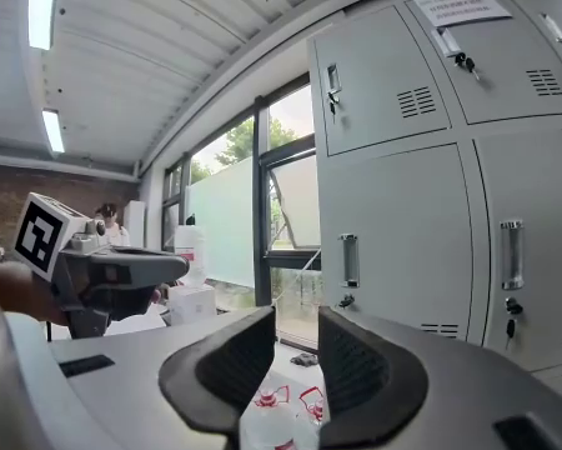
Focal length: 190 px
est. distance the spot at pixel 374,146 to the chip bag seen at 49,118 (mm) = Not in frame.
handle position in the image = 350,260
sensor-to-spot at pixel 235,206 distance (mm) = 1920
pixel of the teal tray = Can't see any teal tray.
